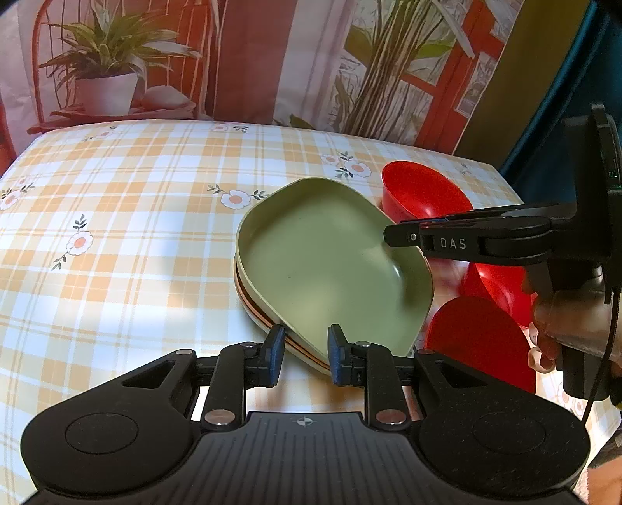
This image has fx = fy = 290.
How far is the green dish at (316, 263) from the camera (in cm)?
20.5
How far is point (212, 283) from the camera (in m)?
0.234
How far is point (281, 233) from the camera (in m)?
0.217
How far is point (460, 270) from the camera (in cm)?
30.7
